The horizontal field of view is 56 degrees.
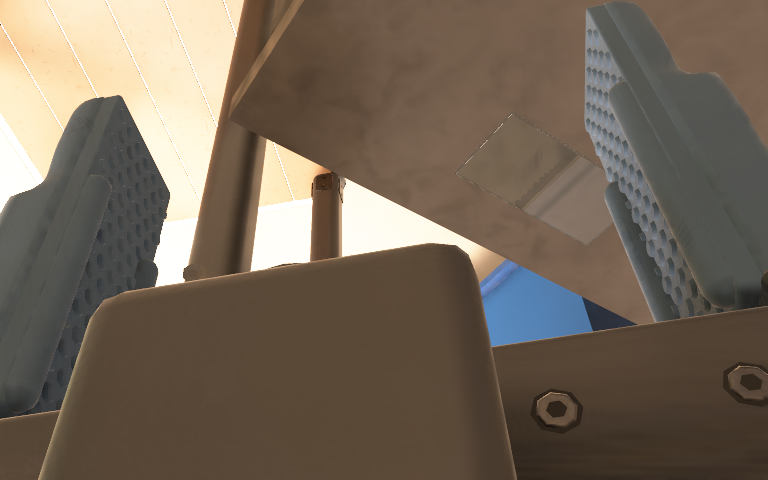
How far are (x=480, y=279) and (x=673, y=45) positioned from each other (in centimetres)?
141.0

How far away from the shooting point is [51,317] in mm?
107

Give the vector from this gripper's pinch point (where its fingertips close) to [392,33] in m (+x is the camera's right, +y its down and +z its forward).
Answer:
(0.010, -0.094, 0.276)

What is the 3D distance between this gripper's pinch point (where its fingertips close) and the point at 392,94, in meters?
0.312

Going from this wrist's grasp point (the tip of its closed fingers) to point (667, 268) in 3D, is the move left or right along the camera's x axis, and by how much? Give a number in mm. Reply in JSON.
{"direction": "right", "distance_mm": 49}

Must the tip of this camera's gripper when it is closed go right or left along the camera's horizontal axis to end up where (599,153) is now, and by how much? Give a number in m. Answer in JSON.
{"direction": "right", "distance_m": 0.049}

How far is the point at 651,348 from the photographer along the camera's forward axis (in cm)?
7.2

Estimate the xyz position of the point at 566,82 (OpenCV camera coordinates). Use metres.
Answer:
(0.115, -0.099, 0.460)

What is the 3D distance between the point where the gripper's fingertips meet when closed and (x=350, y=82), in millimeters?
306

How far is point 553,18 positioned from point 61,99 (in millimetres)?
1072

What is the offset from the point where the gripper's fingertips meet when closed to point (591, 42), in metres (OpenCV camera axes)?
(0.045, -0.010, -0.015)

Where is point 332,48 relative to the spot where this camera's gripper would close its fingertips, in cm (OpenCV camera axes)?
(-2.6, -8.7, 28.1)

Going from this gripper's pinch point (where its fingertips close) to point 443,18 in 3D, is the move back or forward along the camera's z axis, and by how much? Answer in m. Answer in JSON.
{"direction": "forward", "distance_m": 0.271}

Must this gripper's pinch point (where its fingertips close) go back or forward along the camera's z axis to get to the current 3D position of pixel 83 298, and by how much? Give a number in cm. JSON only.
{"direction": "back", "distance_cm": 3.4}

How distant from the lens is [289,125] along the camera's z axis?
0.473 meters

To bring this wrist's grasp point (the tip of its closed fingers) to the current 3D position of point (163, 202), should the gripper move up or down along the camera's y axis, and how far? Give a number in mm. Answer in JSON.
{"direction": "down", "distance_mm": 20}

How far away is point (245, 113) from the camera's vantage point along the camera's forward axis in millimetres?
465

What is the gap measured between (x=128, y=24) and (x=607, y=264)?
0.918 metres

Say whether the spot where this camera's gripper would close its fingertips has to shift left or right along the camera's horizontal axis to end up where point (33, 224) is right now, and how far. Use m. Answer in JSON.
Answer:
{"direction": "left", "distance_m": 0.053}

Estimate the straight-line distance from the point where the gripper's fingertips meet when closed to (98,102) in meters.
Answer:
0.053
